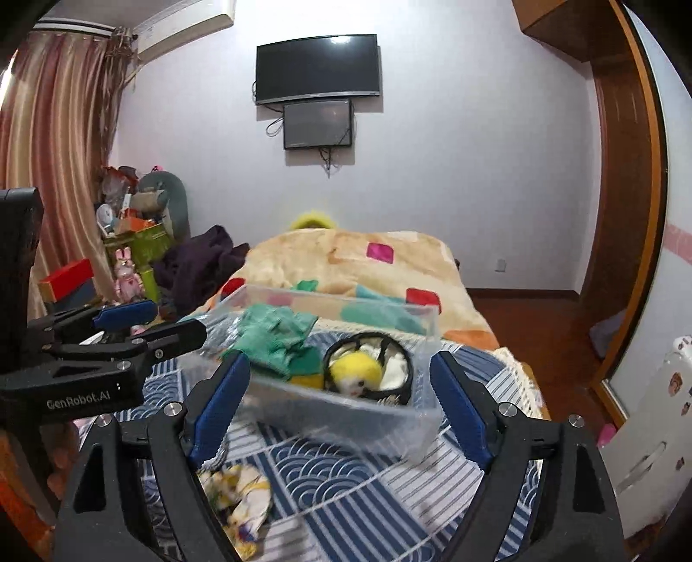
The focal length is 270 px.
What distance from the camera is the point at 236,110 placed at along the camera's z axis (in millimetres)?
1302

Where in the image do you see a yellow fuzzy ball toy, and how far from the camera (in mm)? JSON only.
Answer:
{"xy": [354, 372], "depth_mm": 224}

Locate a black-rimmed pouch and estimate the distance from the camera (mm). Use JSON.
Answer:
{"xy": [398, 376], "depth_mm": 266}

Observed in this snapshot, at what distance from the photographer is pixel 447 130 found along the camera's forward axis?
1.27m

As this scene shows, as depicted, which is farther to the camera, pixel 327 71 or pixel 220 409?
pixel 327 71

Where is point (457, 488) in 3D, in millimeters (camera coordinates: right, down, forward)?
(99, 166, 158)

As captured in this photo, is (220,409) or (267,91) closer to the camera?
(220,409)

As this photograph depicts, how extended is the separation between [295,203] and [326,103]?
630 mm

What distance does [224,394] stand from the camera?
0.279 ft

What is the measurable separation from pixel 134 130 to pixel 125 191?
53.9 cm

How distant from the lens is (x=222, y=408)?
82 mm

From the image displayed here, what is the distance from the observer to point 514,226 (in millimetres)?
1462

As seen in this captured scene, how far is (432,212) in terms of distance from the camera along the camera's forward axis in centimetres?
150.0

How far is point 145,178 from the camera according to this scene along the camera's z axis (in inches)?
56.01

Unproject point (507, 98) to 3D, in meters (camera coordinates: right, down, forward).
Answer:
(1.054, -1.177, 1.097)

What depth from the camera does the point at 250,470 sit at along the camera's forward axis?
17.0 centimetres

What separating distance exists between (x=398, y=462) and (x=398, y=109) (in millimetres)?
1596

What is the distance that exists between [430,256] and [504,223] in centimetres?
107.8

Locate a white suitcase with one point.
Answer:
(649, 415)

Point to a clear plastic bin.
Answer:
(389, 425)

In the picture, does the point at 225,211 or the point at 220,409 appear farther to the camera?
the point at 225,211
